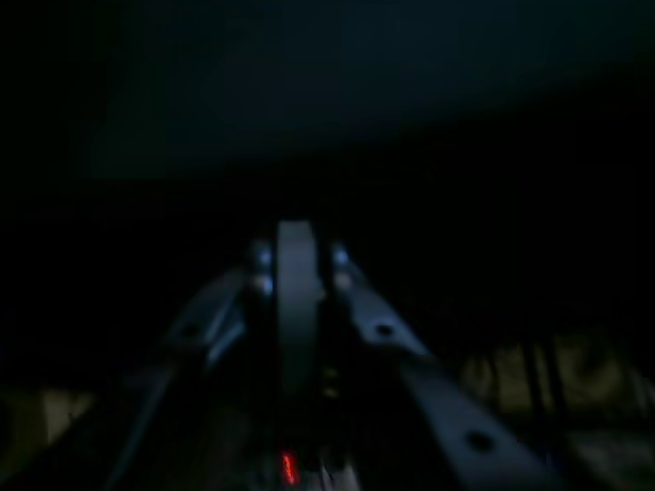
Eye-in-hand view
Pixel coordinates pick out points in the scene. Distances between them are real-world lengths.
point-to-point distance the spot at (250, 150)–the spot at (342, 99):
32 millimetres
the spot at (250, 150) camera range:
157 millimetres
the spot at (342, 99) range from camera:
152 millimetres
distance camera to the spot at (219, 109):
161 millimetres
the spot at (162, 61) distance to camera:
172 millimetres
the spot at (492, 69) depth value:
144 millimetres
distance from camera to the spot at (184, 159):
160 millimetres
